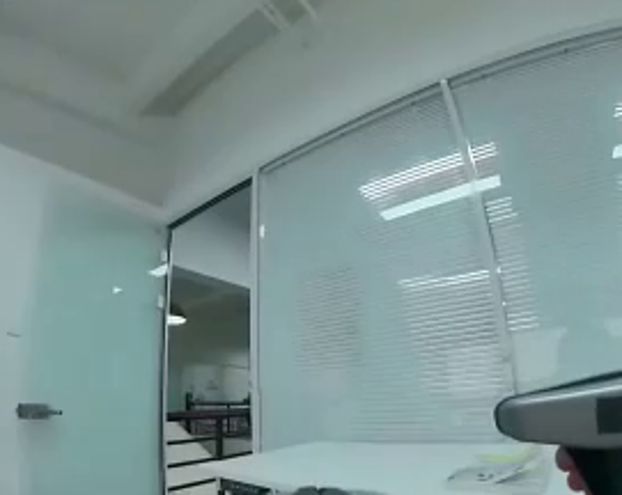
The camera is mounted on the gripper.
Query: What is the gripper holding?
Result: Nothing that can be seen.
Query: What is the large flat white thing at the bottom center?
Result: A white tabletop.
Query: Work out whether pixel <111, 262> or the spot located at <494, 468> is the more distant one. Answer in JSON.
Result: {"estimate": "pixel <111, 262>"}
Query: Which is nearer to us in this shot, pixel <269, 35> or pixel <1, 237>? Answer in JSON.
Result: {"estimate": "pixel <1, 237>"}
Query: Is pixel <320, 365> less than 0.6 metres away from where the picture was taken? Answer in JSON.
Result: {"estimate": false}
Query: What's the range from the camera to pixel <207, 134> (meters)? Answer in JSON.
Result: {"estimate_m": 2.41}
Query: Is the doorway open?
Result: Yes, it's open.
